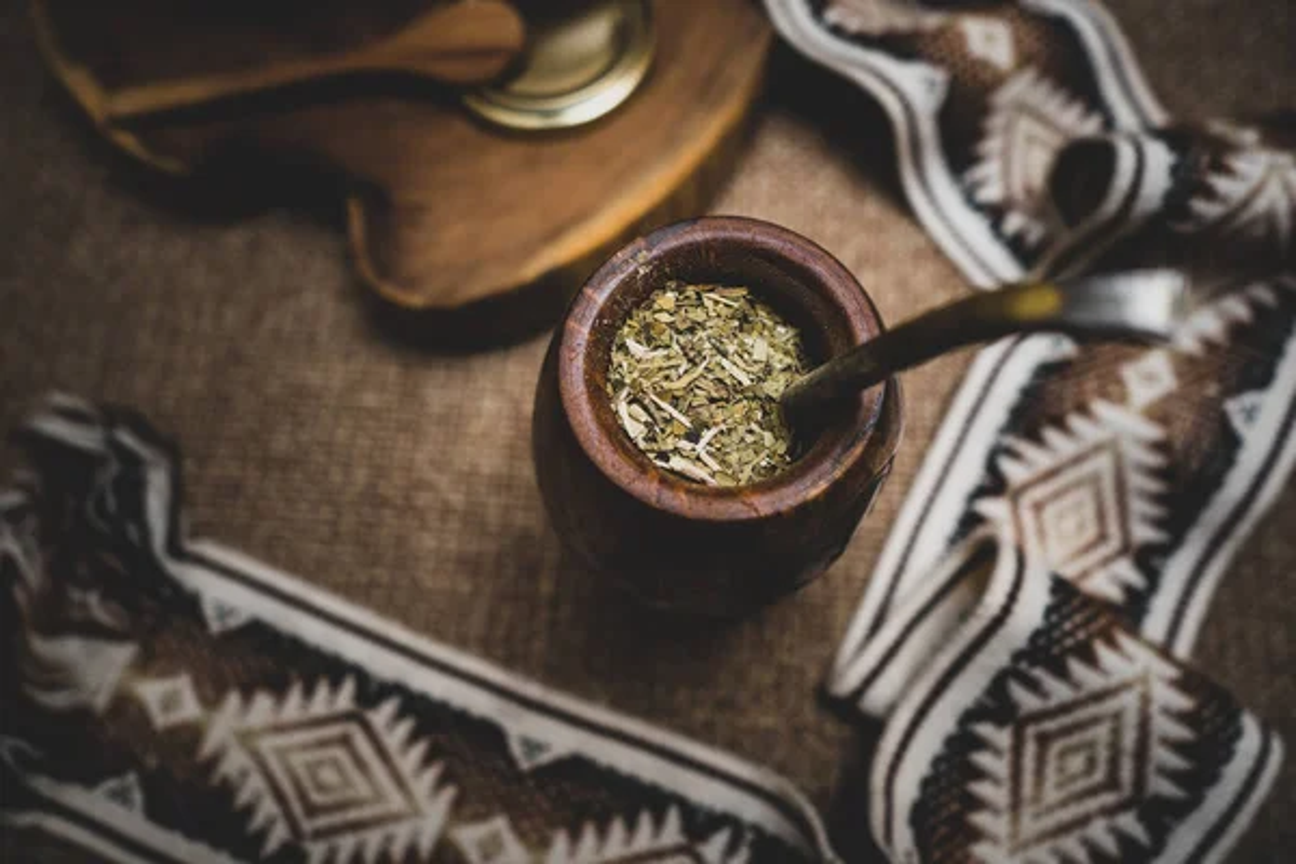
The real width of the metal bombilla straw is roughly 10 millimeters.
